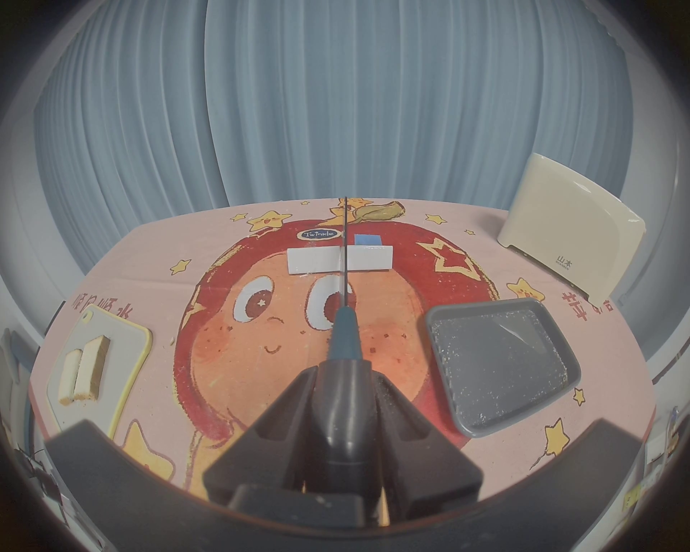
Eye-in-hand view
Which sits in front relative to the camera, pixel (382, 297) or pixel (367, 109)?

From the camera's viewpoint, the closer of pixel (382, 297) and pixel (367, 109) is pixel (382, 297).

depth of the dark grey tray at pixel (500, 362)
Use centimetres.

Measured from the camera, the dark grey tray at pixel (500, 362) is 12 centimeters away.

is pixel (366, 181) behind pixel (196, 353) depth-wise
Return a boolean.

true

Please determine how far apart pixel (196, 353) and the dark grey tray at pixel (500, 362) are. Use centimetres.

Straight-line distance, pixel (196, 353) to the dark grey tray at pixel (500, 362): 26 centimeters.

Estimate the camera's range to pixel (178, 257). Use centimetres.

Looking through the camera, pixel (178, 257) is about 24 centimeters away.

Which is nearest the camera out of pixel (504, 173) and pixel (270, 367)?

Comparing pixel (504, 173) with pixel (270, 367), the nearer to the camera is pixel (270, 367).

